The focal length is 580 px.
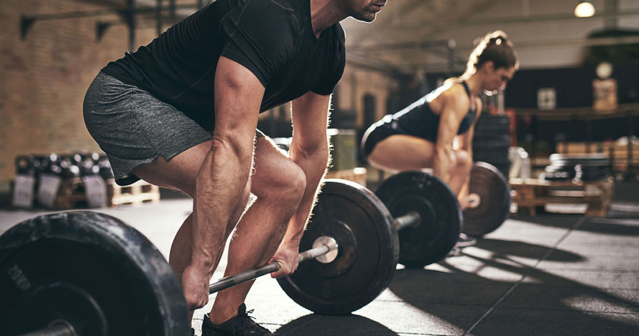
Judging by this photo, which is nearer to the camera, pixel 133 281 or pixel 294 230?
pixel 133 281

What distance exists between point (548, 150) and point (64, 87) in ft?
32.4

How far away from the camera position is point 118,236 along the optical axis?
35.8 inches

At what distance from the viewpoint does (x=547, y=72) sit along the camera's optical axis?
47.4 feet

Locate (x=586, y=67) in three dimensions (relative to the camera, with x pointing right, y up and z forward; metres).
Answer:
(6.43, 2.42, 14.01)

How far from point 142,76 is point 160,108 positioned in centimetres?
10

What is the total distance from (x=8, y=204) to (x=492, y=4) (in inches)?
502

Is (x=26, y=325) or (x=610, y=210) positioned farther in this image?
(x=610, y=210)

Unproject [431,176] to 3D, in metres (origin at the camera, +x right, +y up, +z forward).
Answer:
(0.48, -0.03, 2.49)

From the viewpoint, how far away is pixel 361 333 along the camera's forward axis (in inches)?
63.9

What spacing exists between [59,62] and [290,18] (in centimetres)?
797

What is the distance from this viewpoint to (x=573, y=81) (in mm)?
14180

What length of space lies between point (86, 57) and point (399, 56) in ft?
30.9

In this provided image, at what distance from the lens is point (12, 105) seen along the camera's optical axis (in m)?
7.61

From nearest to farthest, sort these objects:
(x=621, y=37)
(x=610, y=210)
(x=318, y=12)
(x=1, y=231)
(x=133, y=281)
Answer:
(x=133, y=281) → (x=318, y=12) → (x=1, y=231) → (x=610, y=210) → (x=621, y=37)

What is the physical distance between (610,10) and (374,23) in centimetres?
589

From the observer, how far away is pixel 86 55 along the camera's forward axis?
8.63 meters

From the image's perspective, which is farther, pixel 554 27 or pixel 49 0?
pixel 554 27

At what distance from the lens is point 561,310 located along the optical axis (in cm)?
184

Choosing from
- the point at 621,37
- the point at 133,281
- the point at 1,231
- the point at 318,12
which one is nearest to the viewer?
the point at 133,281

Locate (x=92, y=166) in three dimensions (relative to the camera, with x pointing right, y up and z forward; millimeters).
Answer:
(-2330, 13, 5980)

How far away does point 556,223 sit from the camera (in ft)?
14.0

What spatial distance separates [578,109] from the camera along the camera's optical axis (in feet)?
45.3
